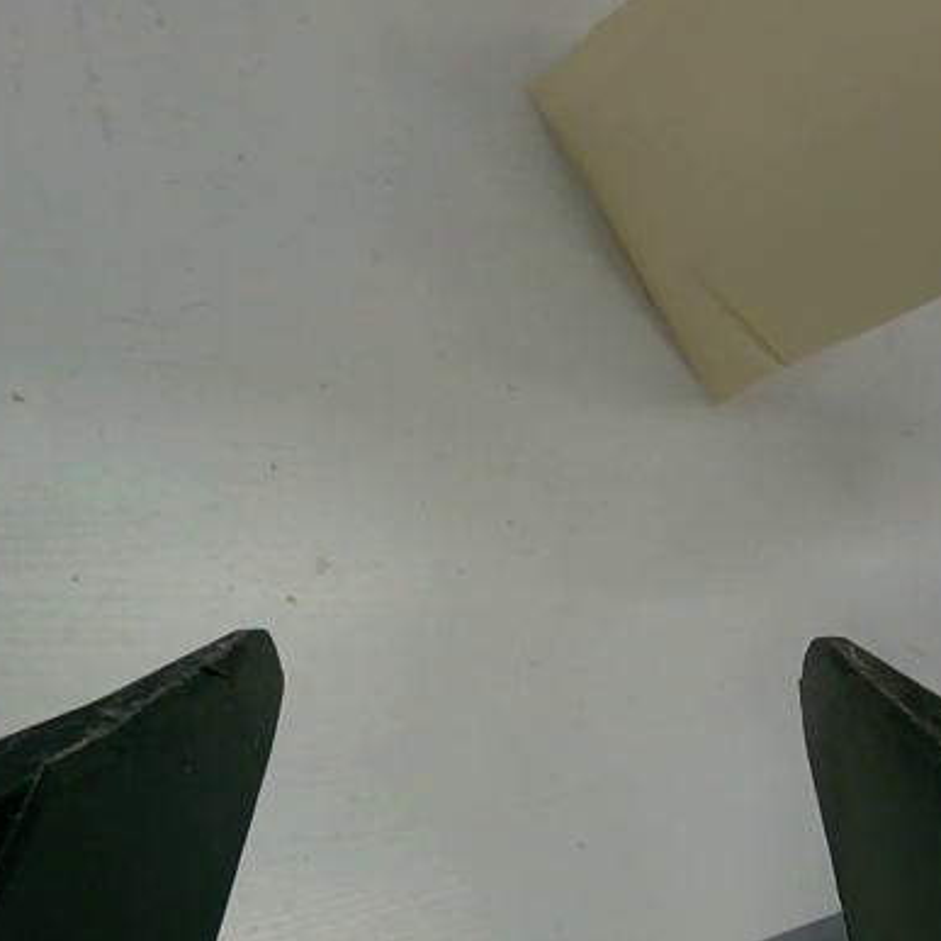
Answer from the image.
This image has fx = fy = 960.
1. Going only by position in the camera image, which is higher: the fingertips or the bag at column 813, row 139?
The bag at column 813, row 139
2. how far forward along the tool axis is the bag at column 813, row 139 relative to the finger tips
~13 in
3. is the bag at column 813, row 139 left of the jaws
No
